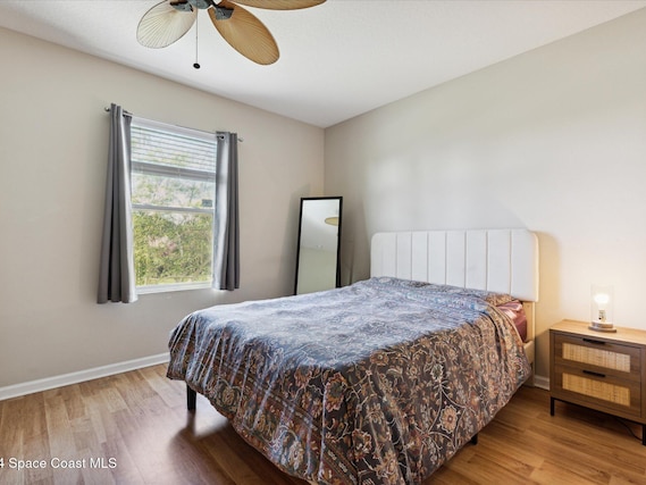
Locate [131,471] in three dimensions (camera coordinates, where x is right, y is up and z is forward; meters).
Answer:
(-0.98, -1.17, 1.65)

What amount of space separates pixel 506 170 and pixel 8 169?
158 inches

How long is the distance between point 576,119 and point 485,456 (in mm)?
2440

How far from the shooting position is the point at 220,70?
303cm

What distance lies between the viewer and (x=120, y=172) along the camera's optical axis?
2.83 metres

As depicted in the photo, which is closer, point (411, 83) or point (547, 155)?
point (547, 155)

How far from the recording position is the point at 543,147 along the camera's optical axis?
259cm

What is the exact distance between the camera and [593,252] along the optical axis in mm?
2351

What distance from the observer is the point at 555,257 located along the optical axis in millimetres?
2526

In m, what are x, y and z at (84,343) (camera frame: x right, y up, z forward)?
(-2.06, -0.87, 2.80)

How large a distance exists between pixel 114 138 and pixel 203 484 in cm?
272

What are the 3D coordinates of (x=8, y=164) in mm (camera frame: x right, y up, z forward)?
(-2398, 598, 2475)

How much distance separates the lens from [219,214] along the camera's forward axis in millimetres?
3540

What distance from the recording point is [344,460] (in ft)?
3.79

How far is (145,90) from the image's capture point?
10.2 ft

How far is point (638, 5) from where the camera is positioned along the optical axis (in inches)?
84.1

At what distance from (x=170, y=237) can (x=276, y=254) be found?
126 centimetres

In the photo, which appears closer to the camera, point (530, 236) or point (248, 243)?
point (530, 236)

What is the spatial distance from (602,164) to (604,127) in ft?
0.86

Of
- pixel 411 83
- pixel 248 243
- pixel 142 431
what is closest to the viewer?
pixel 142 431

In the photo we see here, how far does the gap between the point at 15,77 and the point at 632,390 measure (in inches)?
187

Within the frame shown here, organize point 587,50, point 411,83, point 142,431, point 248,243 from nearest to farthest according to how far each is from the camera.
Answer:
point 142,431 → point 587,50 → point 411,83 → point 248,243

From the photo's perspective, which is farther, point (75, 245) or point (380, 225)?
point (380, 225)
